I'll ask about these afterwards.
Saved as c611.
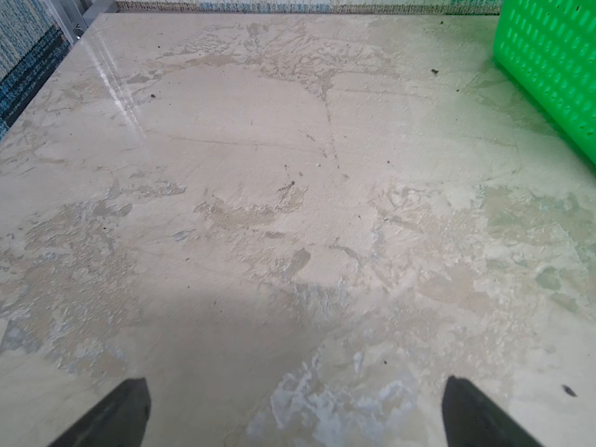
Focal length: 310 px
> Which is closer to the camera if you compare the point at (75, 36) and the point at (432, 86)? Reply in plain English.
Between the point at (75, 36) and the point at (432, 86), the lens is nearest to the point at (432, 86).
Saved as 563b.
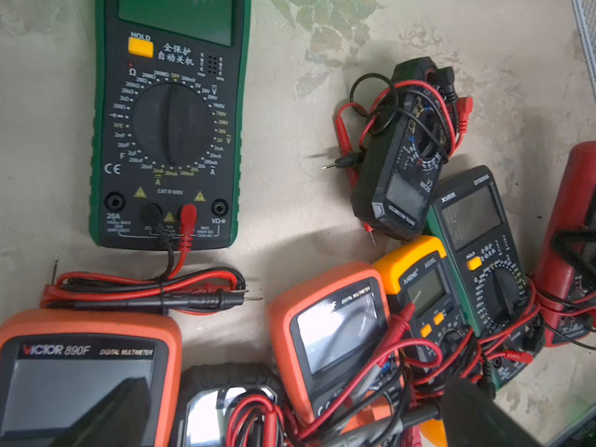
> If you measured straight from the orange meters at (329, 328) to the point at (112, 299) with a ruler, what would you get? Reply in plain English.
Measured point to point, the orange meters at (329, 328) and the point at (112, 299) are 4.6 in apart.
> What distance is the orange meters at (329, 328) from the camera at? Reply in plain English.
Relative to the camera, the orange meters at (329, 328) sits at a depth of 7.4 in.
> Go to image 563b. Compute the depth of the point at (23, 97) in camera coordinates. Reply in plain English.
The point at (23, 97) has a depth from the camera of 6.6 in.
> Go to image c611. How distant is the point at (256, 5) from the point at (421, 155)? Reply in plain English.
The point at (421, 155) and the point at (256, 5) are 10.3 in apart.
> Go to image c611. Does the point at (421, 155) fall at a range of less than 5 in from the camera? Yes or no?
No
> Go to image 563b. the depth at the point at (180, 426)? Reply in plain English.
The point at (180, 426) has a depth from the camera of 6.7 in.
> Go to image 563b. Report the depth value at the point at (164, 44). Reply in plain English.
The distance between the lens and the point at (164, 44) is 6.9 in.
